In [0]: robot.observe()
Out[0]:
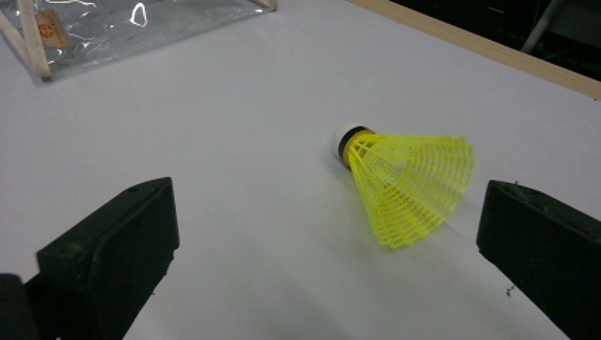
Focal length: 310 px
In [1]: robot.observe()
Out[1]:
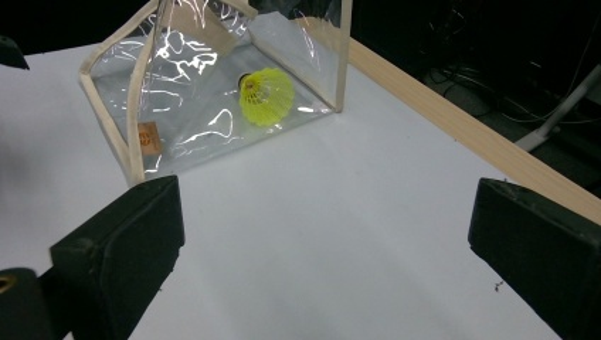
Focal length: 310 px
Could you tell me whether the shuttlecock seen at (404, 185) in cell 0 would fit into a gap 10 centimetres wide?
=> Yep
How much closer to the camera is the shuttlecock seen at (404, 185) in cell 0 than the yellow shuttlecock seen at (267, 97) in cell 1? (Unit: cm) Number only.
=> 16.9
